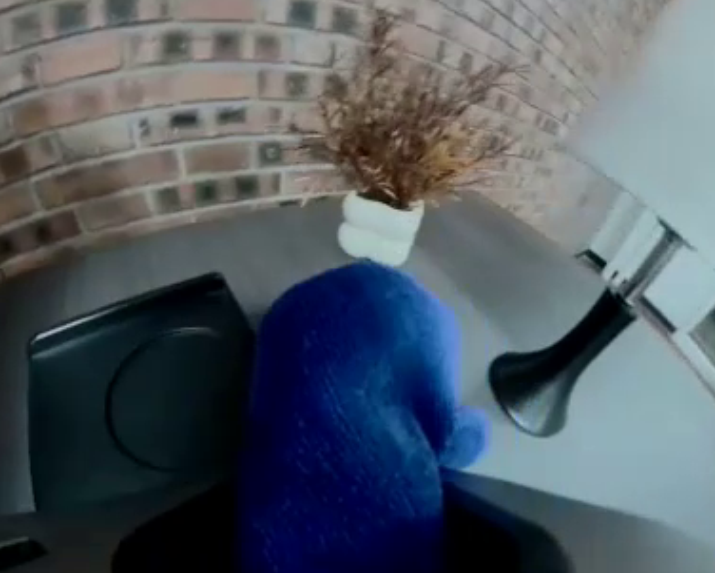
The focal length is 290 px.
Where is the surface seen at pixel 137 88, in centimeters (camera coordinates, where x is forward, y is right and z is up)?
(30.5, -30.0, 29.2)

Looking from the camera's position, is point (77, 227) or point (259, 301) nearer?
point (259, 301)

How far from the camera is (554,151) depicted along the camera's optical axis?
1046 mm

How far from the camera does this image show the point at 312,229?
0.409 meters

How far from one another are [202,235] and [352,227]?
0.655 feet

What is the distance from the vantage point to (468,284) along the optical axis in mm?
382

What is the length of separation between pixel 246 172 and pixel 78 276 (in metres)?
0.326

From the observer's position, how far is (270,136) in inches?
18.60

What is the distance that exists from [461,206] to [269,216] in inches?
16.21

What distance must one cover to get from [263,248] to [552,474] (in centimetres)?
39.3

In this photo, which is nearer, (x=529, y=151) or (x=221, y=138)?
(x=221, y=138)

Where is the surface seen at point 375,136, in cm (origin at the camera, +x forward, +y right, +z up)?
(26.5, 1.8, 14.4)

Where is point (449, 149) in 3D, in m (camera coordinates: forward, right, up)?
(0.246, 0.083, 0.123)

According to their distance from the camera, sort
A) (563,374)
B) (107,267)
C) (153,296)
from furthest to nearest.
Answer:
(107,267) → (563,374) → (153,296)

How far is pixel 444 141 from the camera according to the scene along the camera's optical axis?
0.241 metres

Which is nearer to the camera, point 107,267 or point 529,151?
point 107,267

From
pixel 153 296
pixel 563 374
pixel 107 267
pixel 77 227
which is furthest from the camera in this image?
pixel 77 227

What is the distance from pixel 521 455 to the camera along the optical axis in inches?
8.09

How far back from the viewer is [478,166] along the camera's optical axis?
0.247 meters

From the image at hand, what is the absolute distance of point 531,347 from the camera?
313 mm

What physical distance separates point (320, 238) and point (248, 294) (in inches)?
5.67

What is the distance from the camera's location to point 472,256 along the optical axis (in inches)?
17.56

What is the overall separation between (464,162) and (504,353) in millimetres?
197
